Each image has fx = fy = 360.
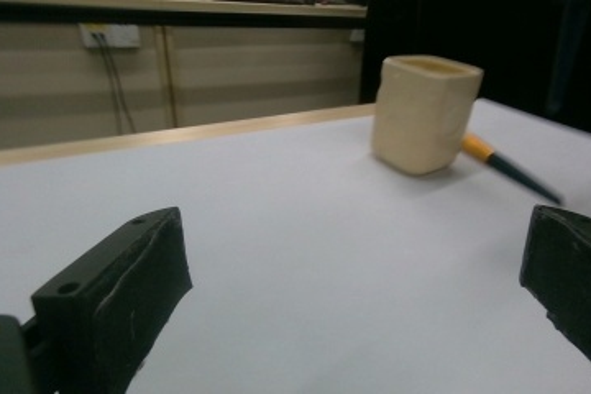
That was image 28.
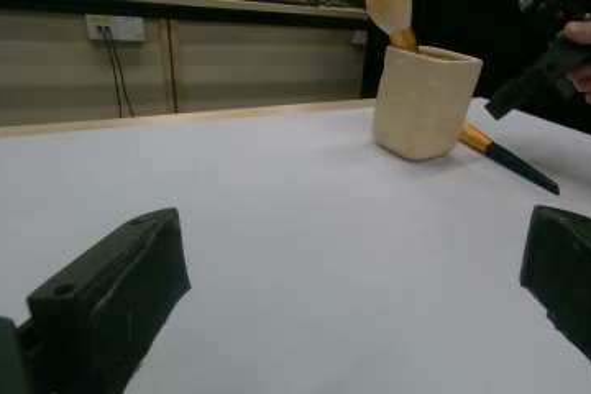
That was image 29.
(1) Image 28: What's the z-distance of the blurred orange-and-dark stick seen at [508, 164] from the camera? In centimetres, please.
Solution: 40.7 centimetres.
